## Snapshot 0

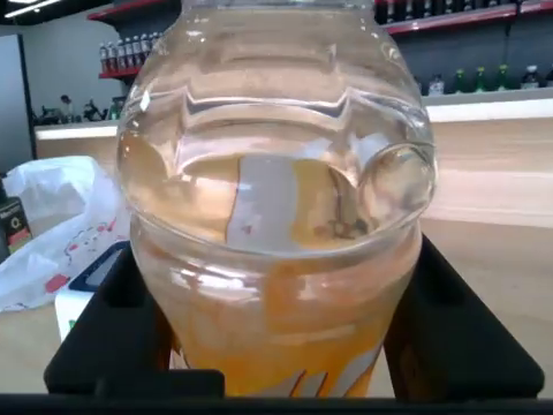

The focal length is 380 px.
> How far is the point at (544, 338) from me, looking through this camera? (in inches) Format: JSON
{"answer_in": 13.2}
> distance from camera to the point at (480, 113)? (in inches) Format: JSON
{"answer_in": 19.0}
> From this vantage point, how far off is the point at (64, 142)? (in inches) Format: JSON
{"answer_in": 37.0}
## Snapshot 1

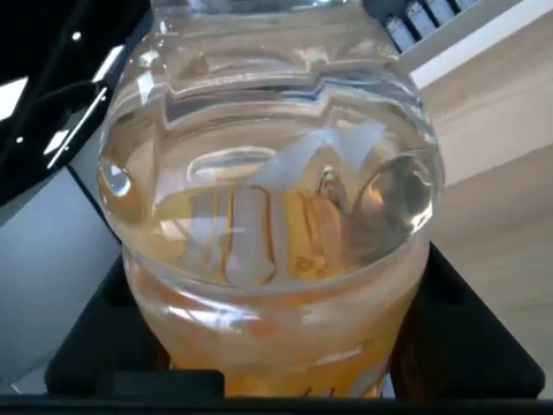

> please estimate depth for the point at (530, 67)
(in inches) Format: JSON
{"answer_in": 17.4}
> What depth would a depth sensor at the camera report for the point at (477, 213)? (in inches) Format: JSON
{"answer_in": 17.6}
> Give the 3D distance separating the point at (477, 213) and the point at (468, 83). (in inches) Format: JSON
{"answer_in": 6.2}
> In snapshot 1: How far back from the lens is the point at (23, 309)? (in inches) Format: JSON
{"answer_in": 34.8}
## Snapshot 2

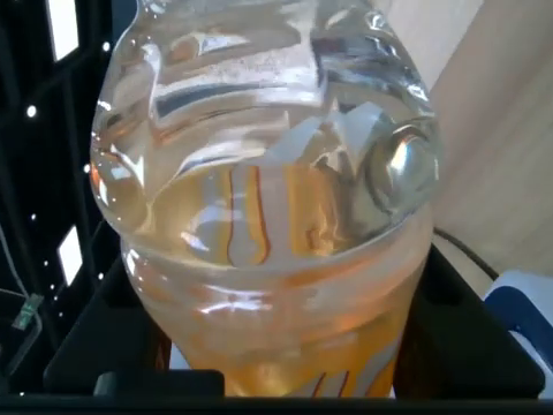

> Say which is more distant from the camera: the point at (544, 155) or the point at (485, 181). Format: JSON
{"answer": "point at (485, 181)"}
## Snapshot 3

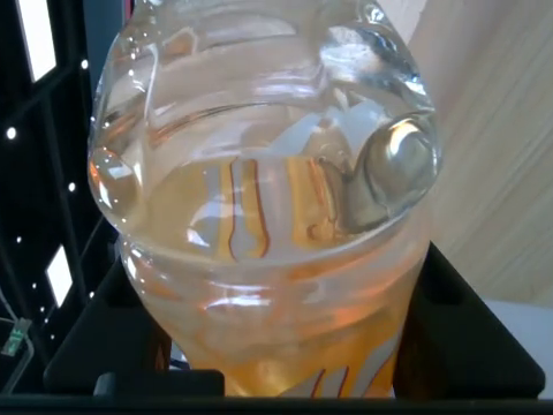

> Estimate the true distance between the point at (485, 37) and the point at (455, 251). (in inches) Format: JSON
{"answer_in": 6.1}
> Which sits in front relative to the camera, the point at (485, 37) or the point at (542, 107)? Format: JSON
{"answer": "point at (542, 107)"}
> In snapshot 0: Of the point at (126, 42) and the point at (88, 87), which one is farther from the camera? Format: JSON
{"answer": "point at (88, 87)"}
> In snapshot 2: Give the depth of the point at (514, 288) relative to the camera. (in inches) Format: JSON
{"answer_in": 6.5}
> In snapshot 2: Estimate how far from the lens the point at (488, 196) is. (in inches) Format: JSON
{"answer_in": 12.1}
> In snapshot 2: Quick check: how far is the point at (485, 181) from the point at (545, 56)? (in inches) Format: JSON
{"answer_in": 3.8}
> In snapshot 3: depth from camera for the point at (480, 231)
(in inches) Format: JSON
{"answer_in": 10.1}
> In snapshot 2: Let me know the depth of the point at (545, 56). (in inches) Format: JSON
{"answer_in": 11.2}
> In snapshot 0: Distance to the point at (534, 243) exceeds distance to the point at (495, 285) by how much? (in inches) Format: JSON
{"answer_in": 2.9}
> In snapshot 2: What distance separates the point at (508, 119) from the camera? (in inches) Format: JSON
{"answer_in": 12.1}
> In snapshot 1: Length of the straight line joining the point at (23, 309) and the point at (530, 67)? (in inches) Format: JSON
{"answer_in": 42.9}
